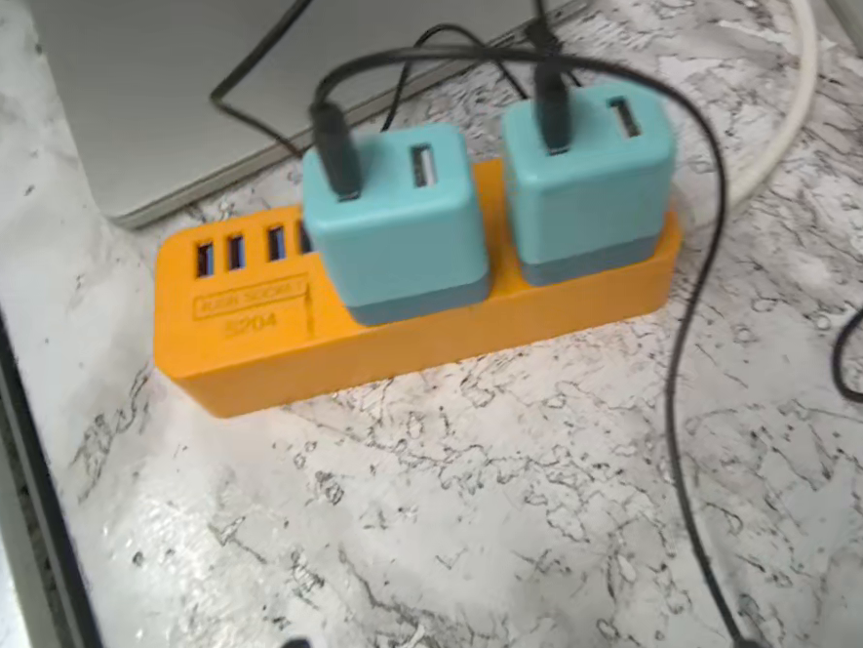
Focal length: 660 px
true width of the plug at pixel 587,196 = 42 mm.
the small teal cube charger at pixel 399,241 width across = 41 mm.
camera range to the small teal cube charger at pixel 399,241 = 161 mm.
